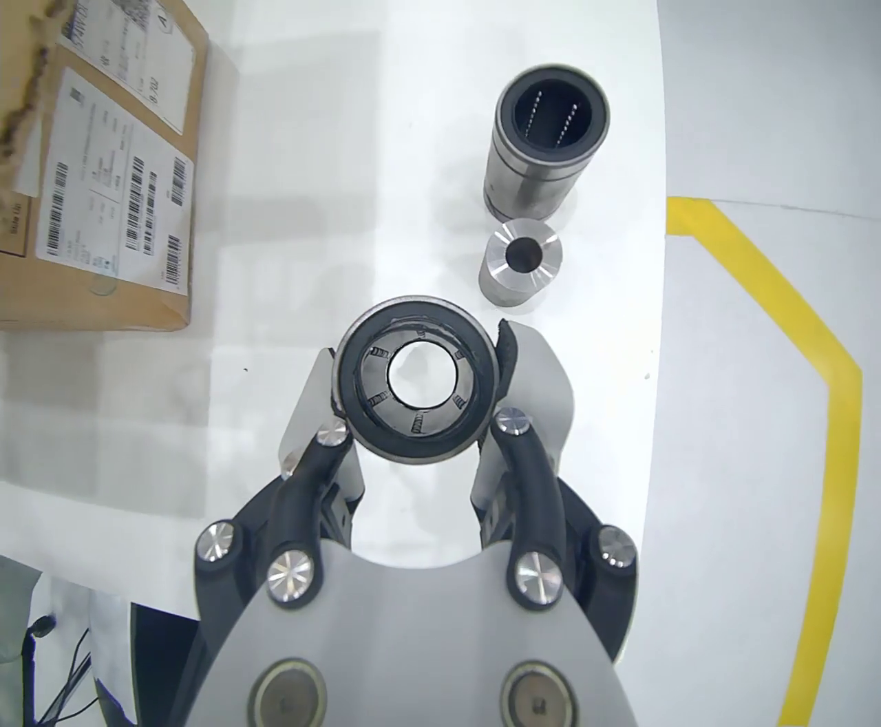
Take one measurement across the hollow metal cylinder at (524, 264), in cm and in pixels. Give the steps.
Real span ~ 3.7 cm
Endpoints: (484, 254), (557, 273)
Span in pixels = sqrt((557 - 484)**2 + (273 - 254)**2) = 75 px
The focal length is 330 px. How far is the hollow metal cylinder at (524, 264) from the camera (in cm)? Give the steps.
Distance = focal length * real span / span in pixels = 330 * 3.7 / 75 = 16.3 cm
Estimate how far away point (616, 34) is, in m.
0.20
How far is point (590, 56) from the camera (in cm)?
20.5
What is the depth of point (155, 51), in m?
0.19
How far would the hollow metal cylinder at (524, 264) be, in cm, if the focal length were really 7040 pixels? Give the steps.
Distance = focal length * real span / span in pixels = 7040 * 3.7 / 75 = 347.3 cm
